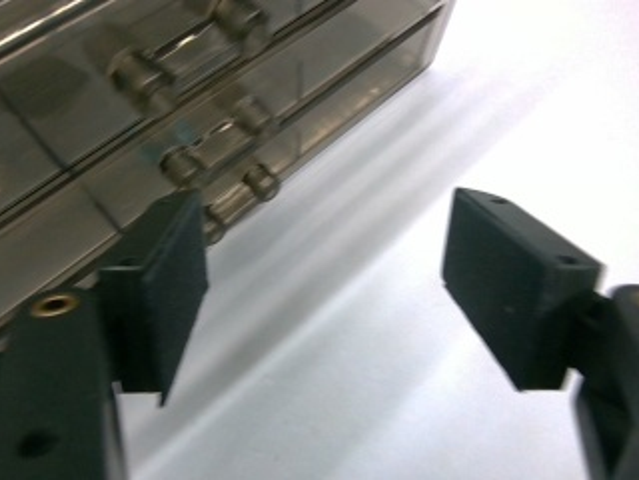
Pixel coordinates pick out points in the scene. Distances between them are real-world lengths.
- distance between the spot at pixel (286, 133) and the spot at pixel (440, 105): 8.3 cm.
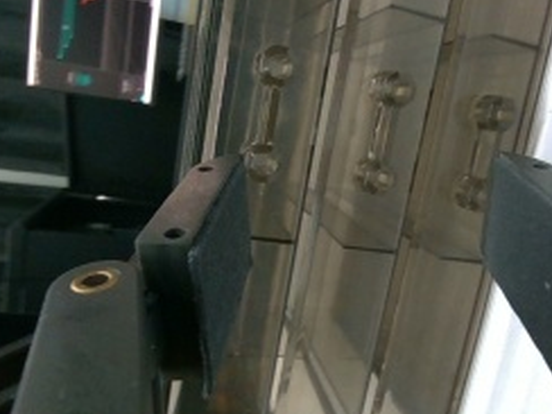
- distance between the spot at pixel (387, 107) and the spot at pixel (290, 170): 3.3 cm.
